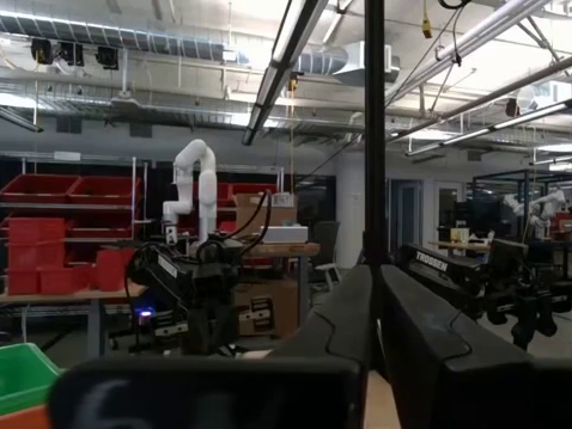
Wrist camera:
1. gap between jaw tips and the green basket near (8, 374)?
351 millimetres
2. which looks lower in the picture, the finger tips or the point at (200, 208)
the finger tips
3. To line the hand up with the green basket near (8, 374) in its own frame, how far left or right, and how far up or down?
275 millimetres to the left, 163 millimetres down
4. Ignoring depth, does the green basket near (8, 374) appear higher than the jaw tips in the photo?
no
